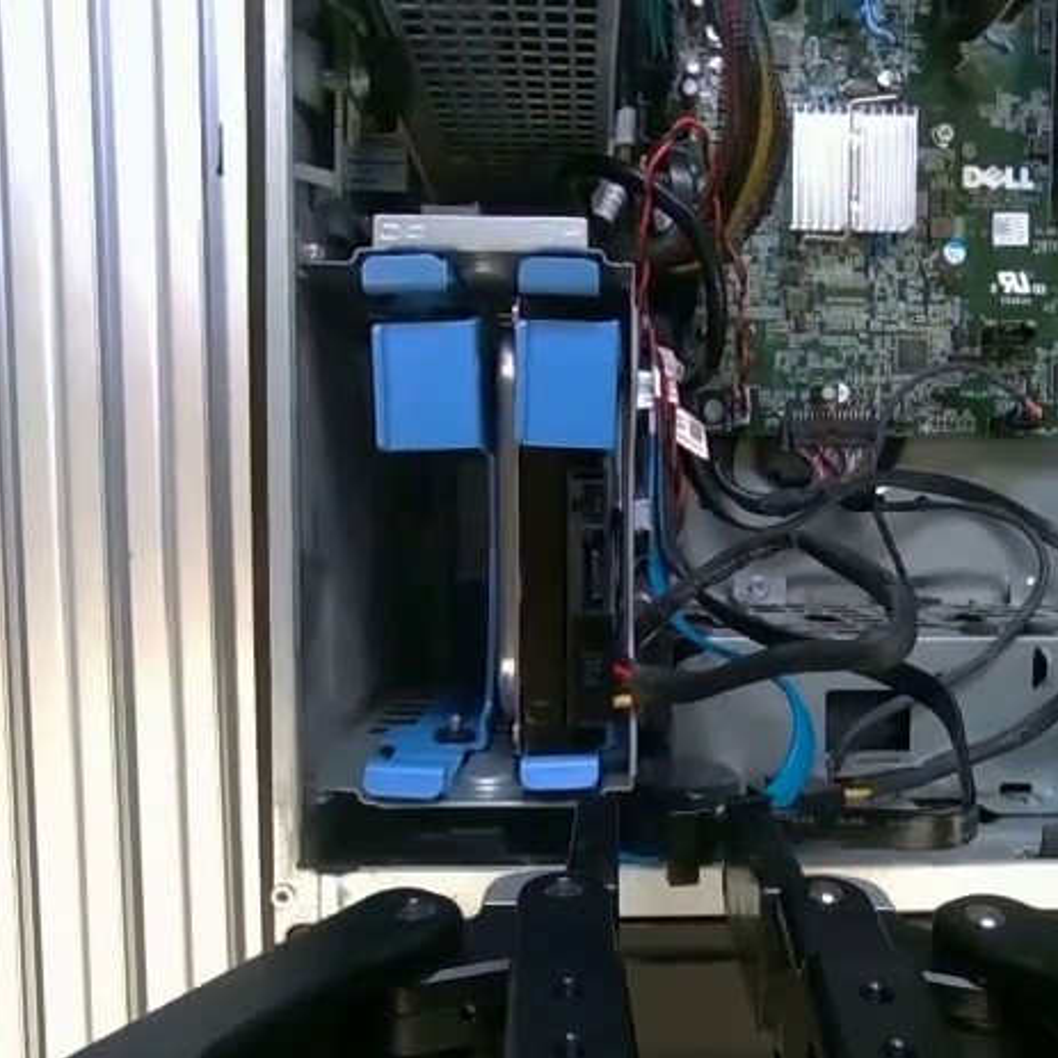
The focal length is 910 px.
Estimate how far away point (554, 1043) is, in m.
0.079
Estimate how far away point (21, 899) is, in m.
0.341
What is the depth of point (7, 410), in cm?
33.4
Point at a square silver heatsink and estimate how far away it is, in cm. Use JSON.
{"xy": [855, 154], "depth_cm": 31.5}
